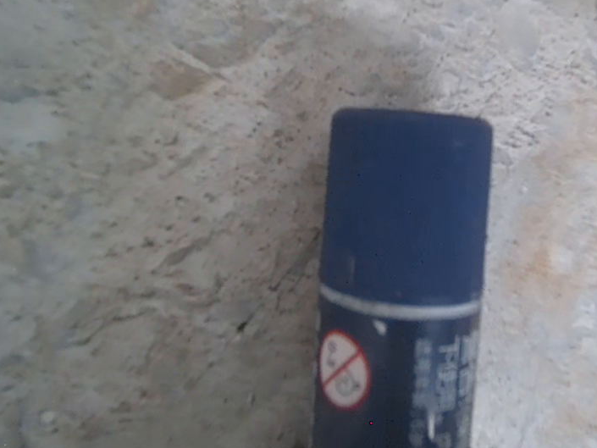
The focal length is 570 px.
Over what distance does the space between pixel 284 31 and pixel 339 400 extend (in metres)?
0.055

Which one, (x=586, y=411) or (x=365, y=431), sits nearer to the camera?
(x=365, y=431)

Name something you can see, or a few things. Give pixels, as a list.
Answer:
- glue stick [400, 228]

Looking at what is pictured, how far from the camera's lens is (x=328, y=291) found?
88 millimetres

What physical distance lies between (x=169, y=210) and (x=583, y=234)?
0.262ft

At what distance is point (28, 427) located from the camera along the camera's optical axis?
0.095 meters

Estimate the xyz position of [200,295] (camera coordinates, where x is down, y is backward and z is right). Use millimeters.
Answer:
(10, -97, -15)

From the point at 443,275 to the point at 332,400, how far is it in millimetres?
24

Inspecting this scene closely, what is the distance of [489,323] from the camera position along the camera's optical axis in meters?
0.108

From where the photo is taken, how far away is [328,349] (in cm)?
8.9

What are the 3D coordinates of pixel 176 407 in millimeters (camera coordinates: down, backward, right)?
(27, -99, -19)

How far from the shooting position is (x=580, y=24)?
0.338ft

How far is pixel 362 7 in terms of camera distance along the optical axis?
0.311 feet

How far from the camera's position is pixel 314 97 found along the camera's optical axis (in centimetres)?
9.6

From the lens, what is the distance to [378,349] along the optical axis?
0.084m

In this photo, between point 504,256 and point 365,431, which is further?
point 504,256

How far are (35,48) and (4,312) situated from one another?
3.6 cm
